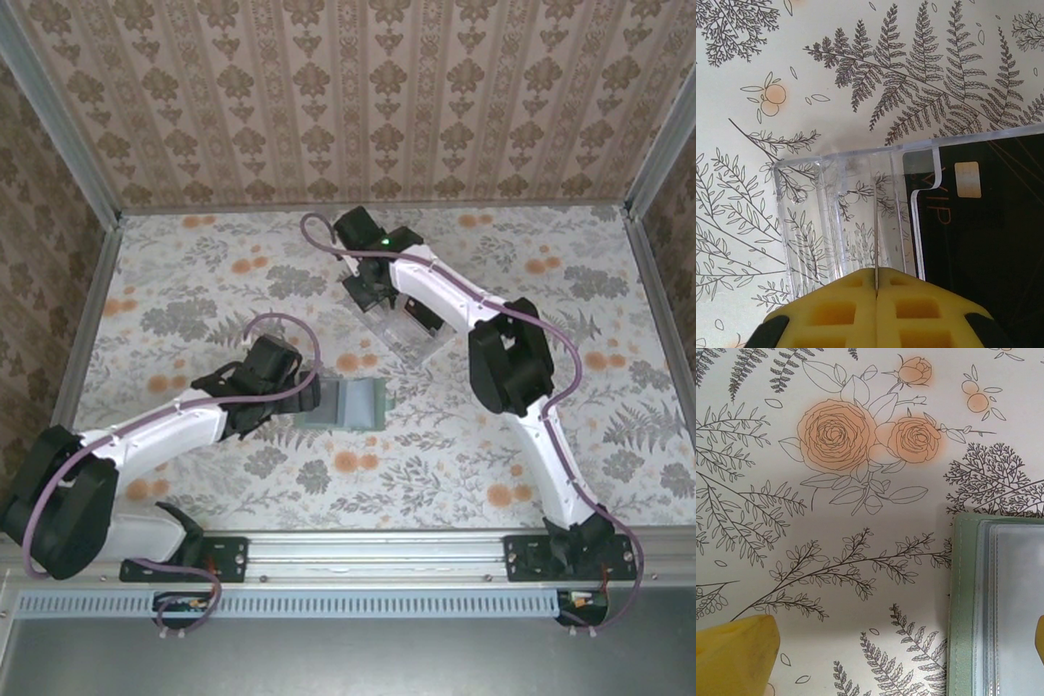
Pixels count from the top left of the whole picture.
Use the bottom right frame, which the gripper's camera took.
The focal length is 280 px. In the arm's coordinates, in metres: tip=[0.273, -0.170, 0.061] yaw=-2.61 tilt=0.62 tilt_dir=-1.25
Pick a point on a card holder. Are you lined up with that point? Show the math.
Card holder: at (1026, 594)
Where the gripper would land, going straight down: (903, 606)
Offset right in the image ≈ 0.059 m
Offset up in the image ≈ 0.004 m
Image right, in the arm's axes = (cos(yaw), sin(yaw)) = (cos(-2.61), sin(-2.61)) = (-0.862, -0.507)
Image up, in the arm's axes = (-sin(yaw), cos(yaw)) = (0.507, -0.862)
Move = offset right × image right + offset up × image up = 0.059 × (-0.862, -0.507) + 0.004 × (0.507, -0.862) = (-0.049, -0.033) m
Target = tip + move = (0.273, -0.170) + (-0.049, -0.033) = (0.224, -0.203) m
Length of the move = √((-0.049)² + (-0.033)²) = 0.059 m
Lined up (within 0.02 m)? 0.059 ≥ 0.02, so no
